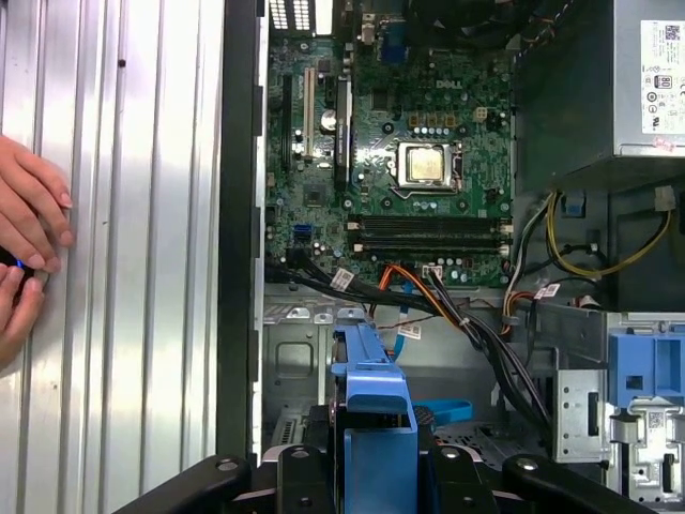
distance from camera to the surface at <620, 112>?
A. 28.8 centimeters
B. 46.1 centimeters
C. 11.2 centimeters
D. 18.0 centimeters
A.
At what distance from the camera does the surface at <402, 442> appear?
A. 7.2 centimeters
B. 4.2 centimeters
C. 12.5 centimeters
C.
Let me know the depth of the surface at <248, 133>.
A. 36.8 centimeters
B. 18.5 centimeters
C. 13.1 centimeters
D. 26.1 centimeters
D.
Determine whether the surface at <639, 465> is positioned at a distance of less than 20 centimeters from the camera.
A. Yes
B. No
B.
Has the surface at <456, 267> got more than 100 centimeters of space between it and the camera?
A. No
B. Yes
A.
